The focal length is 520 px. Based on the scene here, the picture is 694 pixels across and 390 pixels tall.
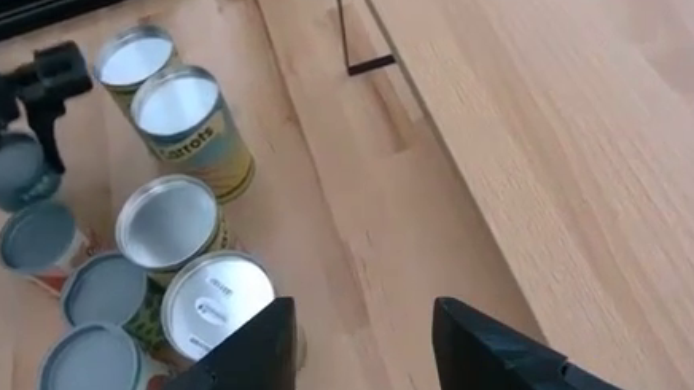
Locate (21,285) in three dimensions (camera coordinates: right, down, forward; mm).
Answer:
(-275, 76, 416)

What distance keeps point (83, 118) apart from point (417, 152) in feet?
1.113

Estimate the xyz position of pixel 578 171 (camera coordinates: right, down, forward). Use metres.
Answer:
(0.110, -0.011, 0.252)

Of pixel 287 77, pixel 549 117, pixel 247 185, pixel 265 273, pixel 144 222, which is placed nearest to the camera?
pixel 549 117

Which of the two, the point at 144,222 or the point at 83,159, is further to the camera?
the point at 83,159

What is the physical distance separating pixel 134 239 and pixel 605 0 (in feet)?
1.051

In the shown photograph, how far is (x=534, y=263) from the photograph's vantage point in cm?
22.9

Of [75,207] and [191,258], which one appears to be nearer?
[191,258]

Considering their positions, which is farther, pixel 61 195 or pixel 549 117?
pixel 61 195

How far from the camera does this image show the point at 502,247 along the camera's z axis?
0.235 meters

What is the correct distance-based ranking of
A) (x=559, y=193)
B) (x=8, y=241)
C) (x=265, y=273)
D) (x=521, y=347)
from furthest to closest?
(x=8, y=241) → (x=265, y=273) → (x=559, y=193) → (x=521, y=347)

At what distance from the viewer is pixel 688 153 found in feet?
0.824

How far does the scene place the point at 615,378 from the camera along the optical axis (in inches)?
7.87

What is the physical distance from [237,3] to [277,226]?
299mm

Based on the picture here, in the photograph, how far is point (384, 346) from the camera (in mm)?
361

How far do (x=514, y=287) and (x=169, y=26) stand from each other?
0.504 metres

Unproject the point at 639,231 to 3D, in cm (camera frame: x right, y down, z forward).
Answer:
(12.9, 1.7, 23.2)

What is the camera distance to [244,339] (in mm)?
81

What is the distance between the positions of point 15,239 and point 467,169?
0.334 metres

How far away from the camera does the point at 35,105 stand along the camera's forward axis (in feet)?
1.211

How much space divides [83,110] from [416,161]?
0.346 meters

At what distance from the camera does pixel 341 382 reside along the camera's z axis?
1.147ft

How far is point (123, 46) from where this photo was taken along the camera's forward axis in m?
0.418
